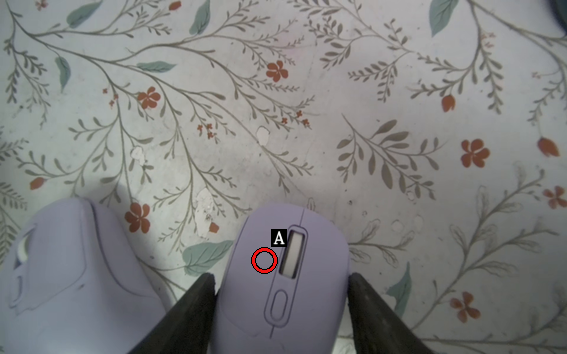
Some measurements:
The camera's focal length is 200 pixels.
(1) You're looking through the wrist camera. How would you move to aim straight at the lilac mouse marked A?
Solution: 0.7 cm to the left, 2.2 cm up
